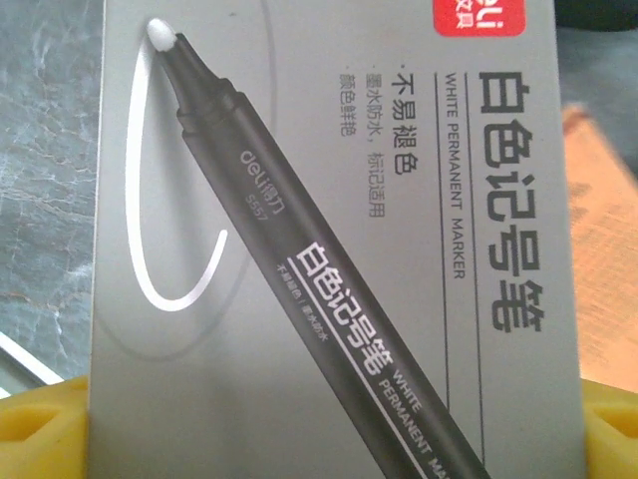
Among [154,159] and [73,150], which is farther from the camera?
[73,150]

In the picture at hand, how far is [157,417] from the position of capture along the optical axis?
0.205 ft

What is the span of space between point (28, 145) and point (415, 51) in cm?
20.0

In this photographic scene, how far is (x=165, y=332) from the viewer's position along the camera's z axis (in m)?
0.063

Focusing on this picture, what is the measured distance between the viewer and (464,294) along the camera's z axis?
6.3cm

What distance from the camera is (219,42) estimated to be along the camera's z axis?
0.066 metres

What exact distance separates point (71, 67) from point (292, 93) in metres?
0.178

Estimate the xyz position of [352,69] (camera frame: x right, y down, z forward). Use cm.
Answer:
(0.5, -2.8, 6.6)

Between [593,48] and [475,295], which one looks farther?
[593,48]

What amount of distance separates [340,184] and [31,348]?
0.206 meters

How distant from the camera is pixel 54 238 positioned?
7.51 inches

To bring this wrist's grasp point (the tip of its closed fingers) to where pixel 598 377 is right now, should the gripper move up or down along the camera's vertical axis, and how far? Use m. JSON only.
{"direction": "down", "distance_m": 0.033}

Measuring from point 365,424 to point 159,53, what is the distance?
70mm

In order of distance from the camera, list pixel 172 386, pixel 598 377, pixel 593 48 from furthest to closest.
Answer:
pixel 593 48 > pixel 598 377 > pixel 172 386

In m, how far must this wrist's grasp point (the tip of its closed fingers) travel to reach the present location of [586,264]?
0.160

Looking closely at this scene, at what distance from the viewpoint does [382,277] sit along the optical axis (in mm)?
63

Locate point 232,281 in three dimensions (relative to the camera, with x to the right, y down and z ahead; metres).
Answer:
(-0.015, 0.007, 0.063)

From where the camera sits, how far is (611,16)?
20.1 cm

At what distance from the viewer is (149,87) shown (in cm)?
6.6

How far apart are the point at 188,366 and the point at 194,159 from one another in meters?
0.034

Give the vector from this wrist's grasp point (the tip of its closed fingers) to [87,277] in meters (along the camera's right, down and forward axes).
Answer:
(-0.118, -0.014, 0.099)

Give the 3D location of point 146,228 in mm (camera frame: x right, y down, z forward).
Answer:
(-29, -1, 64)

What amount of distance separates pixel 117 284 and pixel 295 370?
0.107ft

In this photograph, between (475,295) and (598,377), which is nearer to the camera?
(475,295)

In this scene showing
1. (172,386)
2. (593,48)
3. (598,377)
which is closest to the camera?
(172,386)

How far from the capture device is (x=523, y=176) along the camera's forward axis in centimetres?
6.5

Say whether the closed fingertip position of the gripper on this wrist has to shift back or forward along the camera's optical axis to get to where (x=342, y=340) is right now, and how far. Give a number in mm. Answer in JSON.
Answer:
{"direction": "back", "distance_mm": 31}
